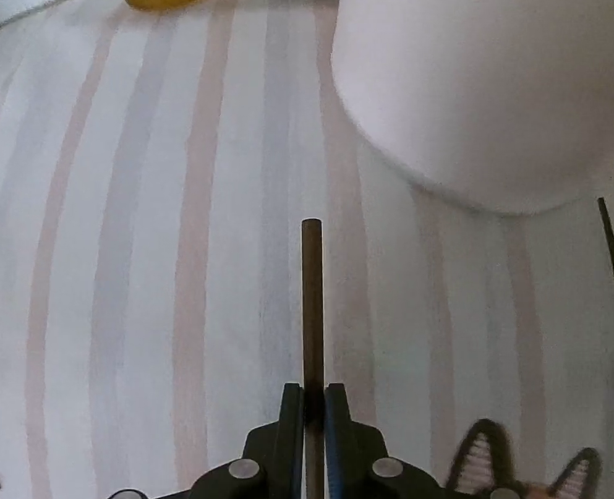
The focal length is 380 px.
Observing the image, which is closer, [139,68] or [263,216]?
[263,216]

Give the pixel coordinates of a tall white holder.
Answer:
(493,30)

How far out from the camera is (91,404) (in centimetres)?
13.0

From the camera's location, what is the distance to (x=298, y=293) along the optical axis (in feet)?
0.48

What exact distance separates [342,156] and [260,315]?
0.255 feet

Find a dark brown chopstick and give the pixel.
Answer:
(311, 301)

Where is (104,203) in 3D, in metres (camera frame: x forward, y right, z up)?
(0.157, -0.093, 0.024)

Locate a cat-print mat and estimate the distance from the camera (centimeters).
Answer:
(523, 469), 12.5 centimeters

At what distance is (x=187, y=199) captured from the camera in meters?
0.16

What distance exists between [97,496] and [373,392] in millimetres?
126

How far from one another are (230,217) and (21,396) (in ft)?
0.42

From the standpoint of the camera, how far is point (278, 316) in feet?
0.47

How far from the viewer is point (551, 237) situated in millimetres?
158

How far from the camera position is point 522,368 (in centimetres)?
13.9

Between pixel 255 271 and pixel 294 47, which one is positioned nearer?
pixel 255 271

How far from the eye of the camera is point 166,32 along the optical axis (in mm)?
190

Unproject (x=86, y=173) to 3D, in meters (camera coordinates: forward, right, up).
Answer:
(0.161, -0.107, 0.040)

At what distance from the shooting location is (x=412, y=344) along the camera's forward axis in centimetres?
14.2

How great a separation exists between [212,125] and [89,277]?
0.09 meters
